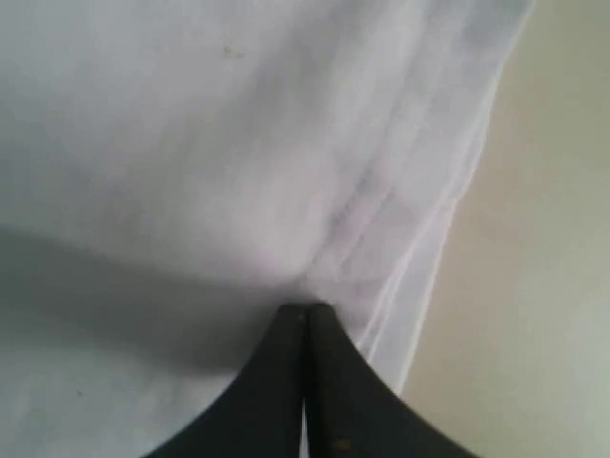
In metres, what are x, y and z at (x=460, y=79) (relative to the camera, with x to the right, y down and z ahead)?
(0.039, -0.033, 0.119)

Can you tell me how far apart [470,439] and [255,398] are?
3.36 inches

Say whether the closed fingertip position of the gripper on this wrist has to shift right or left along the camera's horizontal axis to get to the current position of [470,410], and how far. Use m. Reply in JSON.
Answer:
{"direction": "right", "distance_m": 0.046}

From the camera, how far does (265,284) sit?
0.117m

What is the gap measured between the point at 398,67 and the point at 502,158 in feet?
0.117

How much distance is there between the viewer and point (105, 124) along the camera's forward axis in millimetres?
105

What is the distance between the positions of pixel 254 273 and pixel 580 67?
0.319 feet

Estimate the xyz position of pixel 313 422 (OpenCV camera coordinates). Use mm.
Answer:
(2, 43, 96)

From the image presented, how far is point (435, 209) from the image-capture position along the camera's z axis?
121 millimetres

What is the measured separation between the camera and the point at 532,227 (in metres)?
0.125

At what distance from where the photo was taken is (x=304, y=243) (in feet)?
0.385

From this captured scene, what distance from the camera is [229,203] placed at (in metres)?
0.111

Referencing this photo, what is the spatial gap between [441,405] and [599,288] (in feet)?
0.175

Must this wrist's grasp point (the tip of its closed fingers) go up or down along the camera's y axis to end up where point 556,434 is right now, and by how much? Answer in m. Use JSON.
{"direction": "down", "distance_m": 0.031}

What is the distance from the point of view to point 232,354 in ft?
0.392

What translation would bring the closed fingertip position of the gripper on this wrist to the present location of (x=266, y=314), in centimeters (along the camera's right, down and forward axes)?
(-0.9, -0.6, -0.1)

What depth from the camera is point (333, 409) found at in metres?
0.073

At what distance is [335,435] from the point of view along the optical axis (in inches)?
2.56

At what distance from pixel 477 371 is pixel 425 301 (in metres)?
0.025

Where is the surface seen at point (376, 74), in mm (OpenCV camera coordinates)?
(18, -33, 115)

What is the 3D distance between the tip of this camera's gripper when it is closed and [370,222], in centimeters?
3.4

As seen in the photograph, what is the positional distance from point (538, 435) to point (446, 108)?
0.096 m
